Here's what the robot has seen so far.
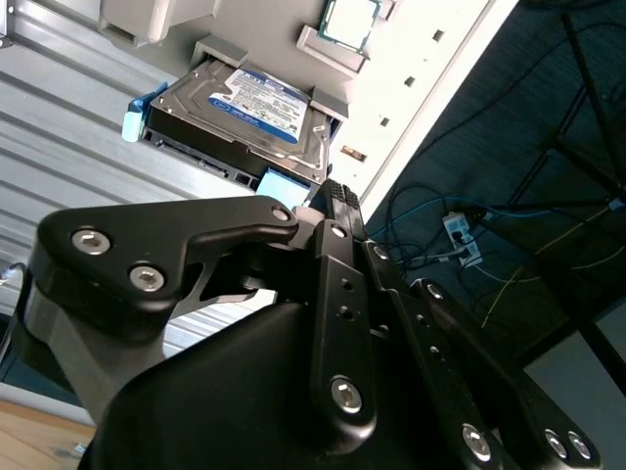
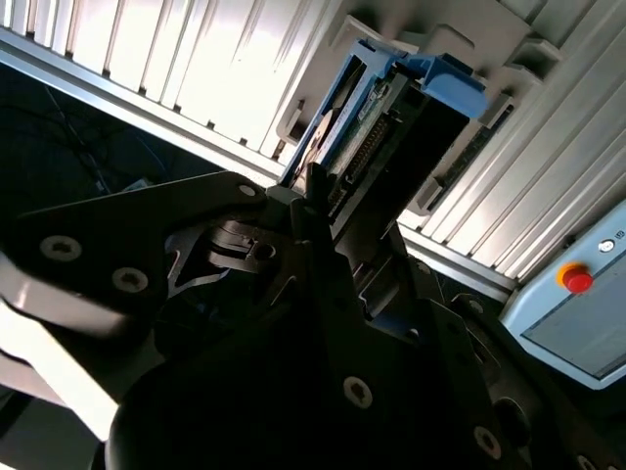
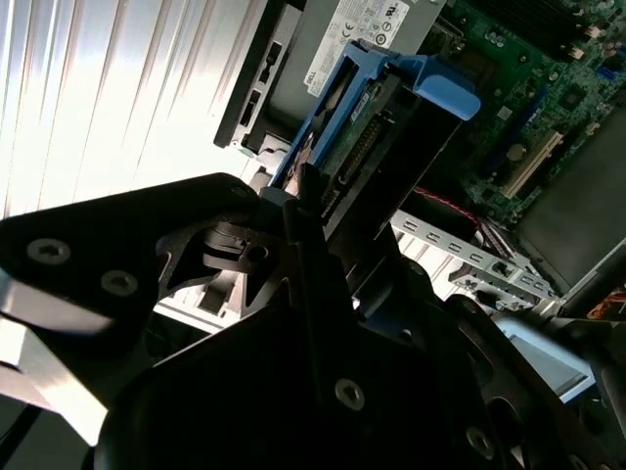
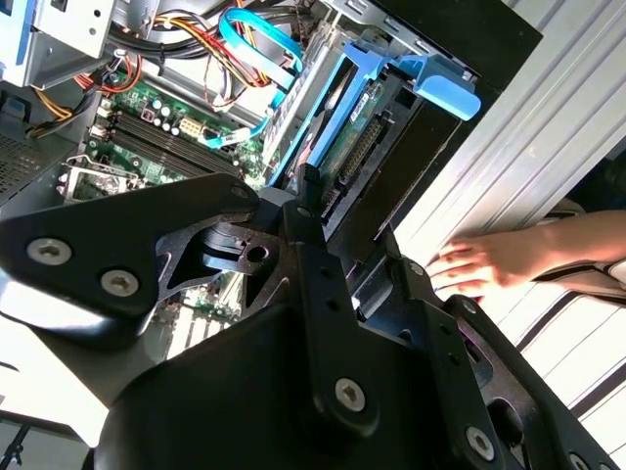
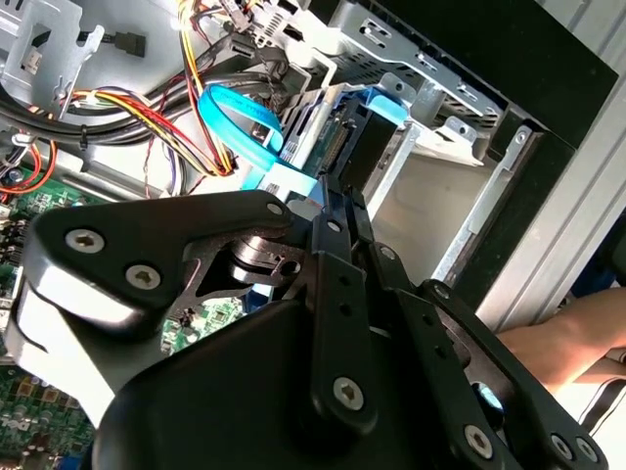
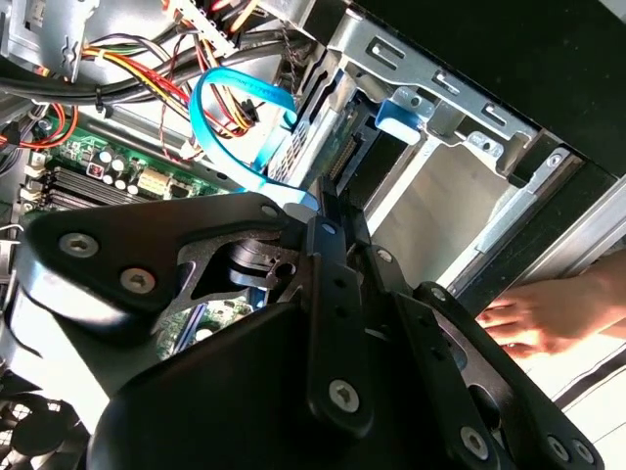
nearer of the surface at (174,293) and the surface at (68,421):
The surface at (174,293).
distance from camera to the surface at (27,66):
21.5 cm.
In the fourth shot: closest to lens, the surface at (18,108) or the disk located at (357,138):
The disk located at (357,138).
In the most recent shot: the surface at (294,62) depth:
23.0 cm.
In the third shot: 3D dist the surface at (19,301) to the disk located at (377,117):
11.0 cm.
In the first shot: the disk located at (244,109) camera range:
24.1 cm.
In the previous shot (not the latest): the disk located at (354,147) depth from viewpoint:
16.9 cm.
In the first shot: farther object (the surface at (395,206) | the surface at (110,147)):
The surface at (395,206).
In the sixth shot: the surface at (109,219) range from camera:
8.3 cm.
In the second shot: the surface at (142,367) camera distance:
6.7 cm.
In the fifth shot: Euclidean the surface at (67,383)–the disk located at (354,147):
13.4 cm.
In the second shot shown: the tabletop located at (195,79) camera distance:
40.9 cm.
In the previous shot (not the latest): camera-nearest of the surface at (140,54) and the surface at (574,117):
The surface at (574,117).
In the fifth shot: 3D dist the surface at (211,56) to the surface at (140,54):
5.1 cm.
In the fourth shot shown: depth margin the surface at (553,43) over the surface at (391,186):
24.9 cm.
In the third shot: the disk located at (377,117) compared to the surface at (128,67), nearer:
The disk located at (377,117).
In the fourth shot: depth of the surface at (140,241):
7.8 cm.
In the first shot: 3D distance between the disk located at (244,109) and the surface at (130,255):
18.5 cm.
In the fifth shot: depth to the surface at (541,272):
41.3 cm.
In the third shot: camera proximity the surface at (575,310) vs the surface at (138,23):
The surface at (138,23).
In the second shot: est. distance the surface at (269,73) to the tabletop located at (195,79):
8.0 cm.
